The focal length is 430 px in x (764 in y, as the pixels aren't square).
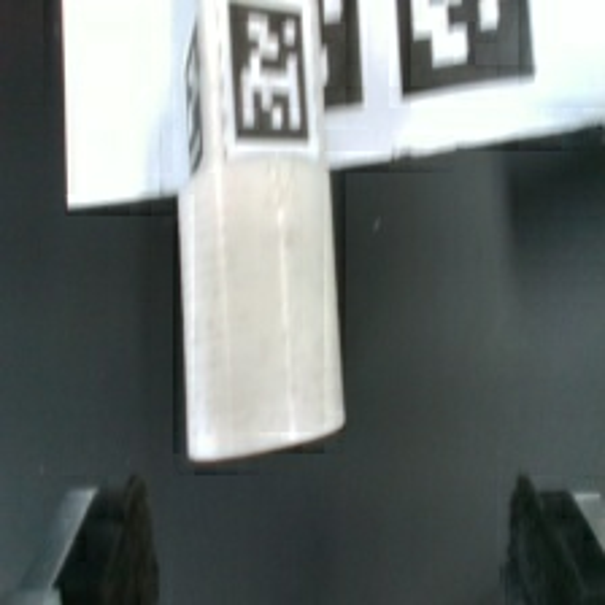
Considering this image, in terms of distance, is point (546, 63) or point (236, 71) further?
point (546, 63)

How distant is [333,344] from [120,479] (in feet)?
0.250

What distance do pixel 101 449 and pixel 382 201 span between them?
10.2 cm

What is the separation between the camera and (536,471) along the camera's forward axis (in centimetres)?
14.4

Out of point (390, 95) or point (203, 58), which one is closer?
point (203, 58)

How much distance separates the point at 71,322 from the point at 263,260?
2.99 inches

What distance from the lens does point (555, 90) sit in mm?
150

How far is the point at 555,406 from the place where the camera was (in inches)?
5.73

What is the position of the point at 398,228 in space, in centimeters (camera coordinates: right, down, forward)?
(3.1, -1.3, 14.6)

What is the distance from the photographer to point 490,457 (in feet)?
0.470

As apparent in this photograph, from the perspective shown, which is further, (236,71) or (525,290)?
(525,290)

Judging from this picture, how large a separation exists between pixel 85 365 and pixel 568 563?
0.133 meters

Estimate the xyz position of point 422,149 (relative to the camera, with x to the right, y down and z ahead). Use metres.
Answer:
(0.040, -0.029, 0.147)

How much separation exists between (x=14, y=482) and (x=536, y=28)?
7.62 inches

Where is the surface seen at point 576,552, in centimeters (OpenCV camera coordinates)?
(4.4, 2.3, 6.9)

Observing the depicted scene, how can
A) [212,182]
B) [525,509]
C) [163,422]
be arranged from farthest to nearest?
[163,422]
[212,182]
[525,509]

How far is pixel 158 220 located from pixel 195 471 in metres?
0.048

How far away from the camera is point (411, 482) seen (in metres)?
0.141

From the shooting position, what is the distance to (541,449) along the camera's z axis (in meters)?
0.144

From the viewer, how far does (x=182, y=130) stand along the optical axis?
14.3cm

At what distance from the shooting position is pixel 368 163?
0.479ft

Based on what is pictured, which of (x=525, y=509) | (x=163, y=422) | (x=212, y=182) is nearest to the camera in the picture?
(x=525, y=509)

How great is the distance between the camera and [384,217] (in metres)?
0.145
